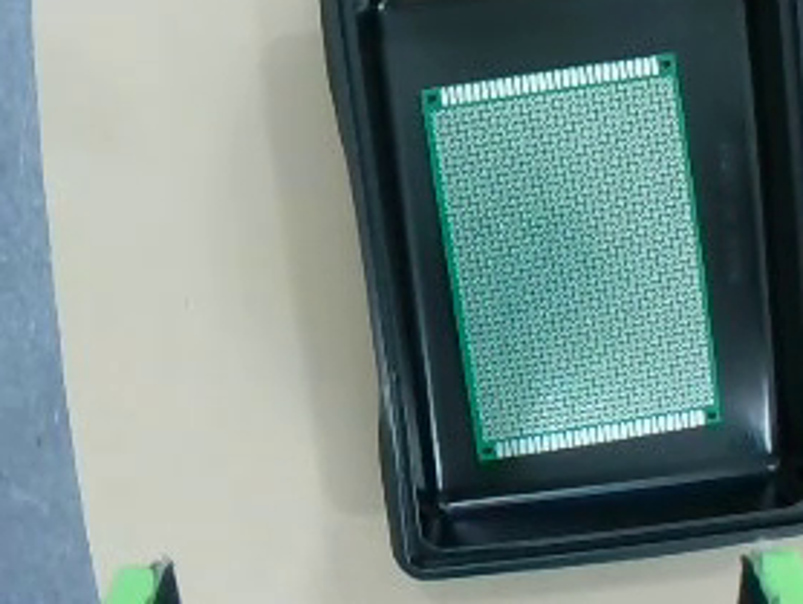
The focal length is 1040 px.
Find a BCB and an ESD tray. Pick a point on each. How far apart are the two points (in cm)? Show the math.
BCB: at (570, 261), depth ≈ 32.4 cm
ESD tray: at (385, 273), depth ≈ 29.7 cm
Offset in the image plane ≈ 5.6 cm
Depth offset = 32.4 - 29.7 = 2.7 cm
Straight-line distance = sqrt(offset in the image plane^2 + depth offset^2) = sqrt(5.6^2 + 2.7^2) = 6.2 cm
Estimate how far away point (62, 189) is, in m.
0.33
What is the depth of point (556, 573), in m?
0.34
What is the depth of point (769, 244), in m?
0.32
